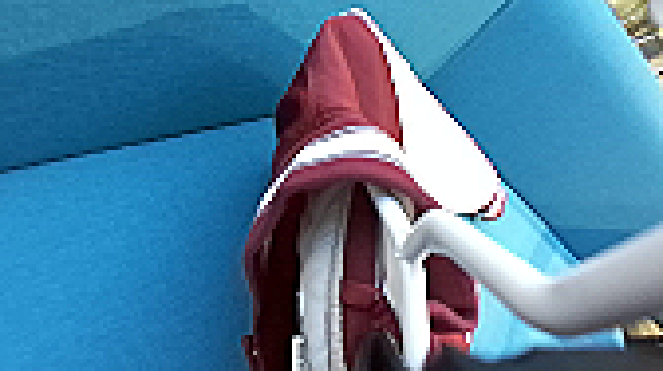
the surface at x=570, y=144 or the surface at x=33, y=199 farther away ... surface at x=570, y=144
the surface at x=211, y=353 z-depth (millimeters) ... 354
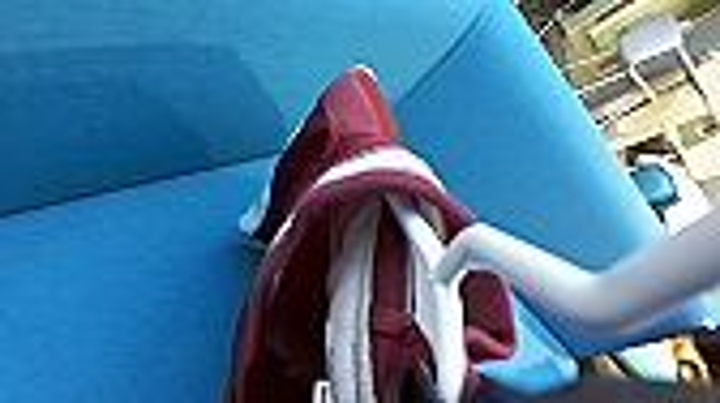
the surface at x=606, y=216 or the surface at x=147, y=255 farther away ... surface at x=606, y=216
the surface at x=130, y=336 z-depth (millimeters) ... 383
